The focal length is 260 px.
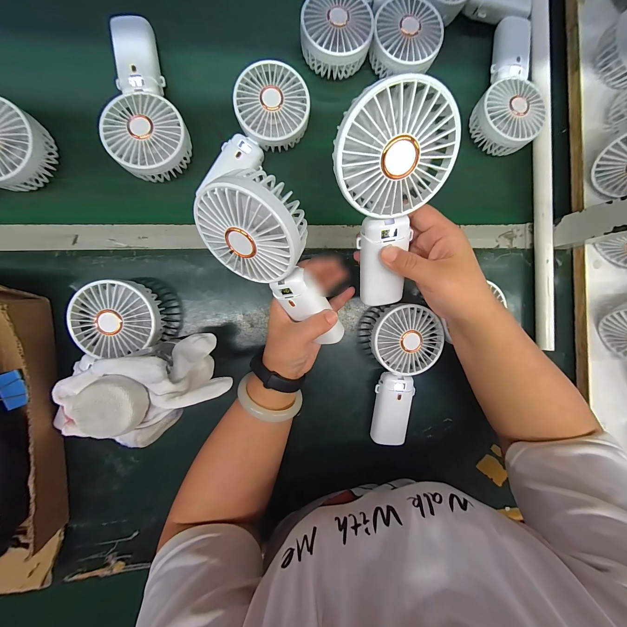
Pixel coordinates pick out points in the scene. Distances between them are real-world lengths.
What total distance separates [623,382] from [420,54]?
0.529m

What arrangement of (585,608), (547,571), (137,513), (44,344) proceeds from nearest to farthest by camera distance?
(585,608), (547,571), (44,344), (137,513)

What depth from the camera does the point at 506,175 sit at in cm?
39.0

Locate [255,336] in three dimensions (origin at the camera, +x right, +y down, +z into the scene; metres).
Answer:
(-0.077, 0.031, 0.346)

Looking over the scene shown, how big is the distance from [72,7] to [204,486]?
0.606 m

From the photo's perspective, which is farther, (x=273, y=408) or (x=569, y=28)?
(x=569, y=28)

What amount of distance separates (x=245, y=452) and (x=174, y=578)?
0.105 meters

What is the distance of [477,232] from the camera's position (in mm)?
380

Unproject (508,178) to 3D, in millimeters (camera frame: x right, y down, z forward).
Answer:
(289, -200, 390)

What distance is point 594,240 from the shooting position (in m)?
0.361

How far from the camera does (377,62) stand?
0.343m

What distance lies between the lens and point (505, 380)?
27.0cm

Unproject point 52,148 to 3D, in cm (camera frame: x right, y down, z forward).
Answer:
(-30.3, -19.2, 30.6)

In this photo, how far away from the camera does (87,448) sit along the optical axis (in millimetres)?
324

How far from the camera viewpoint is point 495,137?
34.6 centimetres

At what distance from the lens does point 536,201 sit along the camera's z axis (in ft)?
1.223

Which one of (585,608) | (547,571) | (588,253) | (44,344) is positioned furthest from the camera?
(588,253)

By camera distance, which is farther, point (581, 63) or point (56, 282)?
point (581, 63)

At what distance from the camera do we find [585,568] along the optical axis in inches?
7.15

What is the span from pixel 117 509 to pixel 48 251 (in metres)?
0.322

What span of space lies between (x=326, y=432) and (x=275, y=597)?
172 mm

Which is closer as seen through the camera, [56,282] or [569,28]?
[56,282]

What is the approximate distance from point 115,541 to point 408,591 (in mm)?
357
